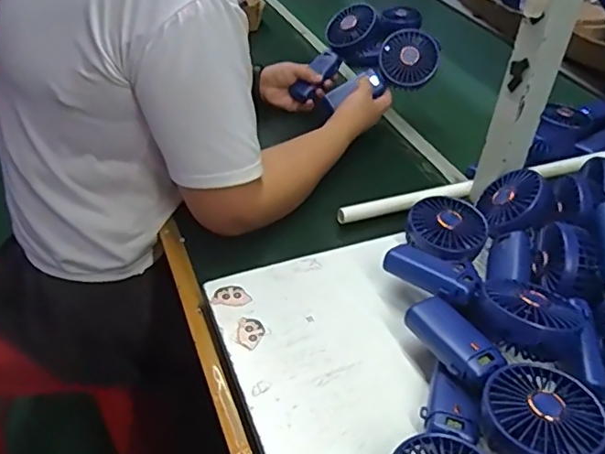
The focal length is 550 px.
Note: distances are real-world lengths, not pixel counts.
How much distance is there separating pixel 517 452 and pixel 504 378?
5.6 centimetres

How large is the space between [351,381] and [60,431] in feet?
3.550

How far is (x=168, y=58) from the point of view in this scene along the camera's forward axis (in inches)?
21.67

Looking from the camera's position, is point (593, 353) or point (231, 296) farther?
point (231, 296)

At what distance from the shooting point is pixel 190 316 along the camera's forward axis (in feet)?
1.994

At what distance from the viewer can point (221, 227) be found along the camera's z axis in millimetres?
681

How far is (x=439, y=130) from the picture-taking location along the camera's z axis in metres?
1.565

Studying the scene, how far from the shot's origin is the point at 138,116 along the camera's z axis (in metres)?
0.608

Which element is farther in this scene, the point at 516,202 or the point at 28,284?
the point at 28,284

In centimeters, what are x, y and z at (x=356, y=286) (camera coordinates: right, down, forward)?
(5.9, 6.4, 60.5)

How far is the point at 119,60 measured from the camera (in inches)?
21.70

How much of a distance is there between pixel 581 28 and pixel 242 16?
977 mm

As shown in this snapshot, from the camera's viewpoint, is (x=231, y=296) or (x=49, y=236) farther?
(x=49, y=236)

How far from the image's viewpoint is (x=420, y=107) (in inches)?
61.49

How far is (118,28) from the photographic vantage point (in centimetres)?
53.3

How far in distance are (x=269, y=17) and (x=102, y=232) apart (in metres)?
0.751

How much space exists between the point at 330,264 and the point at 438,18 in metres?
1.400

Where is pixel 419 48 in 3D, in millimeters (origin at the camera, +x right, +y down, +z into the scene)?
(182, -279, 873)

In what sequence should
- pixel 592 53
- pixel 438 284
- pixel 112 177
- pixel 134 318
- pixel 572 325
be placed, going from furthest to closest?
pixel 592 53 → pixel 134 318 → pixel 112 177 → pixel 438 284 → pixel 572 325

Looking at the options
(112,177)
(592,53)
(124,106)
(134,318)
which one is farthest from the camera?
(592,53)

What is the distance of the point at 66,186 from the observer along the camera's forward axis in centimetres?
65.3

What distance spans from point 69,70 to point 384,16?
0.902m

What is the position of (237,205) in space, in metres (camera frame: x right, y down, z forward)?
(-0.077, -0.025, 0.647)
